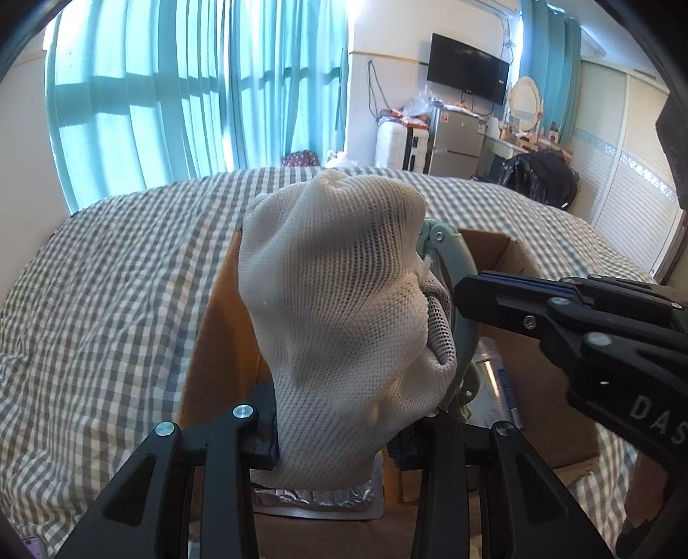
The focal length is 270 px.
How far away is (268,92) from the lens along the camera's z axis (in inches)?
60.17

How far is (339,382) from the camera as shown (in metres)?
0.062

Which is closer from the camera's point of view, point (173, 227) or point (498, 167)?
point (173, 227)

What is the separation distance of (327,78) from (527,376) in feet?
7.145

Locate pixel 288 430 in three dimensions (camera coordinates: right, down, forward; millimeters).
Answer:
(-13, 38, 67)

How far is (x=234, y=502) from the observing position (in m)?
0.042

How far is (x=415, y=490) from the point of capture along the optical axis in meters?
0.150

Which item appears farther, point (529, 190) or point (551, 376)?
point (529, 190)

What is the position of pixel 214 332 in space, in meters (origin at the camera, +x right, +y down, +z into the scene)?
(-0.063, 0.020, 0.130)

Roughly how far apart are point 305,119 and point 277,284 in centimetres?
221.2

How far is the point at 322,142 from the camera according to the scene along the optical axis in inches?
74.99

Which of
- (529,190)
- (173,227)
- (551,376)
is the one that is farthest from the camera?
(529,190)

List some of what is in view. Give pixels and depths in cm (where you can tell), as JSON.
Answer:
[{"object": "open cardboard box", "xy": [215, 339], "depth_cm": 13.1}, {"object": "clip", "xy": [455, 275], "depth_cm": 10.9}, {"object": "bunched white mesh sock", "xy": [344, 318]}, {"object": "silver foil pack", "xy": [314, 494]}]

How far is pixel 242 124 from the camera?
1649mm

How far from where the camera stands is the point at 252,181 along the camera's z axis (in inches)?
15.98

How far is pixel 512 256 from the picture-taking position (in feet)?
0.582

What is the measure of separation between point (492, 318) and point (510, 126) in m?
2.376

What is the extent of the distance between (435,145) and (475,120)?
0.389m
